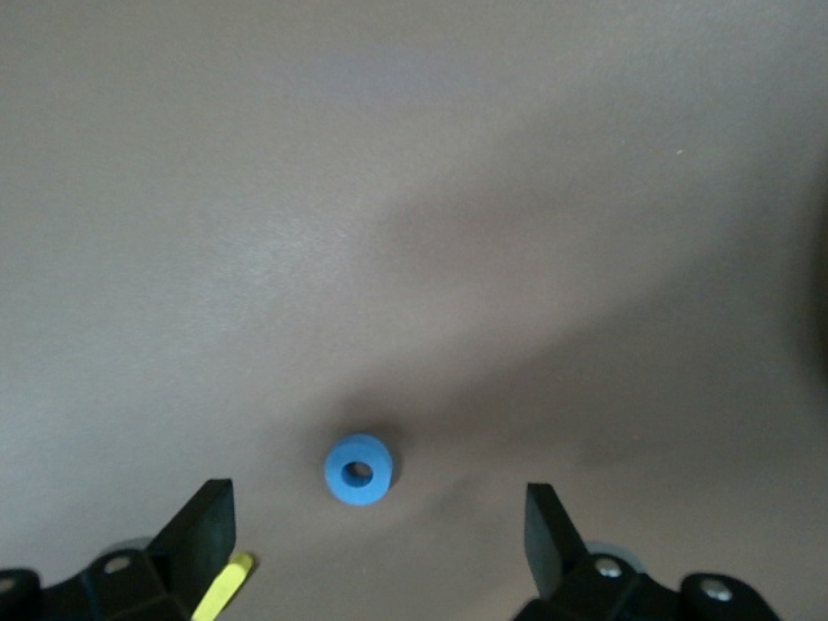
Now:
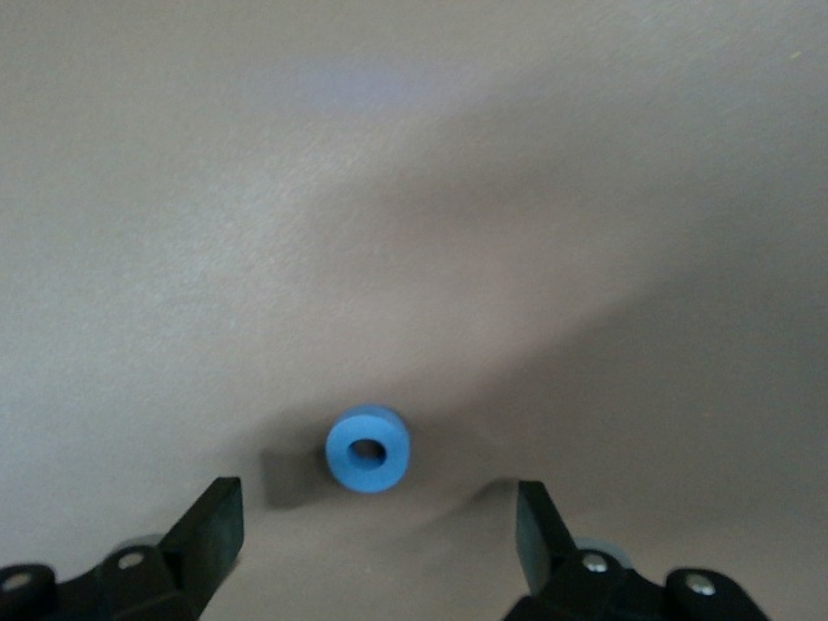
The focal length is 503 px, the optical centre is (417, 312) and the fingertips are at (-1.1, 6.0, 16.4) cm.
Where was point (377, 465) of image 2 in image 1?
[366, 482]
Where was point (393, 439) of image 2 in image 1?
[379, 461]
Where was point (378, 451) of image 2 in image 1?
[366, 471]
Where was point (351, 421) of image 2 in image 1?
[344, 447]
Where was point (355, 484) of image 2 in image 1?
[348, 498]
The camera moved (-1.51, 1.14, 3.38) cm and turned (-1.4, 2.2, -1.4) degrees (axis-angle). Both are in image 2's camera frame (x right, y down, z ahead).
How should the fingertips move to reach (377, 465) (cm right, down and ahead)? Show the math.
Match in image 1: (366, 482)
Lens distortion: small
With the camera's turn undone = (366, 482) rotated by (1.4, -2.2, 1.4) degrees = (343, 468)
Parallax in x = 343 - 377 = -34 px
Pixels from centre = 343 - 417 = -74 px
Depth = (focal length * move right - pixels from centre * move ahead) / parallax = (503 * (-1.51) - (-74) * 3.38) / (-34) = (-759.53 - (-250.12)) / (-34) = -509.41 / (-34) = 15.0 cm
Right of the camera = (x - centre x) * depth / focal length = (377 - 417) * 15.0 / 503 = -1.2 cm
Down from the camera = (y - centre y) * depth / focal length = (465 - 312) * 15.0 / 503 = 4.6 cm
Offset = (right, down, depth) - fingertips = (-1.2, 4.6, 15.0) - (-1.1, 6.0, 16.4) = (-0.1, -1.4, -1.4) cm
Between the fingers? maybe
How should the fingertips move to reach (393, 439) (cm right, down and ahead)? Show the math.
Match in image 1: (379, 461)
Lens distortion: small
With the camera's turn undone = (379, 461) rotated by (1.4, -2.2, 1.4) degrees = (356, 447)
Parallax in x = 356 - 393 = -37 px
Pixels from centre = 356 - 417 = -61 px
Depth = (focal length * move right - pixels from centre * move ahead) / parallax = (503 * (-1.51) - (-61) * 3.38) / (-37) = (-759.53 - (-206.18)) / (-37) = -553.35 / (-37) = 15.0 cm
Right of the camera = (x - centre x) * depth / focal length = (393 - 417) * 15.0 / 503 = -0.7 cm
Down from the camera = (y - centre y) * depth / focal length = (439 - 312) * 15.0 / 503 = 3.8 cm
Offset = (right, down, depth) - fingertips = (-0.7, 3.8, 15.0) - (-1.1, 6.0, 16.4) = (0.4, -2.2, -1.4) cm
Between the fingers? no
